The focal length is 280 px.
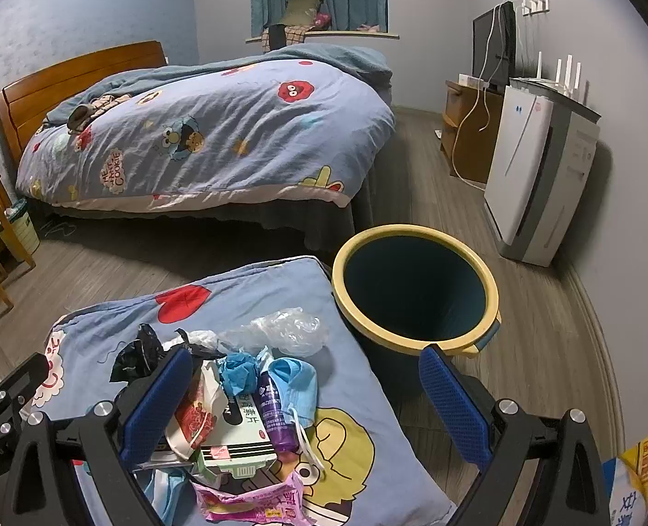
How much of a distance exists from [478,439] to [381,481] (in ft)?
0.763

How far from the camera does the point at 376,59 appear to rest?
2.025 feet

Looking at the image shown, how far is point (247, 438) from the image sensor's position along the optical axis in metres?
0.221

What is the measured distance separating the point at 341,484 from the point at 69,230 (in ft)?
5.370

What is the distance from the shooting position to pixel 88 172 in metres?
0.730

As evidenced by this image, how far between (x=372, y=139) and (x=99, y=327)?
0.565 m

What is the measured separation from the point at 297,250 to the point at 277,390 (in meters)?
0.611

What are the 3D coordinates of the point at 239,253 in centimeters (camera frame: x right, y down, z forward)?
(-26.1, -3.0, 84.9)

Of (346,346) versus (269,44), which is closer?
(346,346)

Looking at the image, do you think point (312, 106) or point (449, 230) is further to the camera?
point (449, 230)

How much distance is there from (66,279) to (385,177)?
4.917ft

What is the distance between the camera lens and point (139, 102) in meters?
0.670

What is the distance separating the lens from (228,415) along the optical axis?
0.777 feet

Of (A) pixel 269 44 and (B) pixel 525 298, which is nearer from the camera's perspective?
(B) pixel 525 298

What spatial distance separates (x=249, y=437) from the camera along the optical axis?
0.729 feet

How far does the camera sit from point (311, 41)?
2.354m

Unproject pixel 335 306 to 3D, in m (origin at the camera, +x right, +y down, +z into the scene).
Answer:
(0.016, 0.061, 0.393)

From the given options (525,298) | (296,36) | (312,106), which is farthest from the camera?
(296,36)

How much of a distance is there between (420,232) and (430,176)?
101.5 cm

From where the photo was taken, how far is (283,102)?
1.687 feet

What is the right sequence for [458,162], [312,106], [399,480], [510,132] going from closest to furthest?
[399,480] < [312,106] < [510,132] < [458,162]

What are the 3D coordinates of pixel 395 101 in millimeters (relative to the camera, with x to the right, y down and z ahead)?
(800, -1759, 2636)

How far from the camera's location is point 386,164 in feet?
4.689
